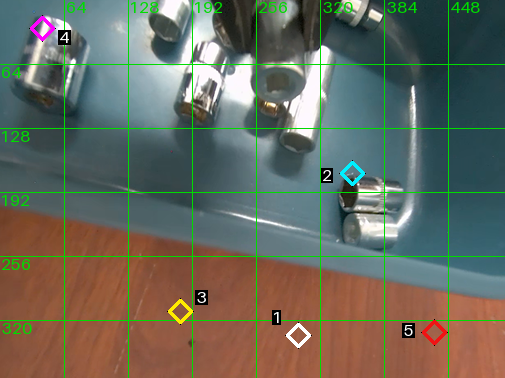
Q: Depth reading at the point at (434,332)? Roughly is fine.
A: 127 mm.
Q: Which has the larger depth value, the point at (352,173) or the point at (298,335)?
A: The point at (352,173).
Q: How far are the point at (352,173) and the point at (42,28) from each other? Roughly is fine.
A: 133 mm.
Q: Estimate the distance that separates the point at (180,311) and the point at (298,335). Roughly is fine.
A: 48 mm.
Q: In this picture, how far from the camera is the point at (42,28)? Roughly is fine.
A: 98 mm.
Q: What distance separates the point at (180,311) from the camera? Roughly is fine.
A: 104 mm.
